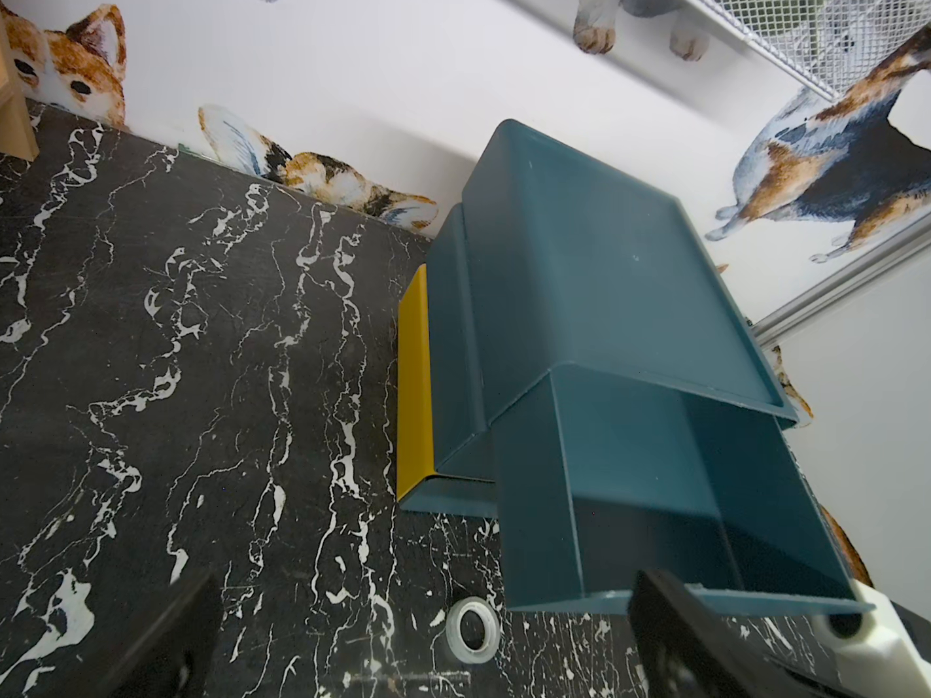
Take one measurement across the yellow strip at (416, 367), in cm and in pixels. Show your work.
Real span ≈ 19.2 cm
Edges: (416, 272), (416, 485)
Span in pixels = 485 - 272 = 213 px
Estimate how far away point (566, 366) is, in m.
0.218
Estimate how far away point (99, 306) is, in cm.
35.5
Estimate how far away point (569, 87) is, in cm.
46.8
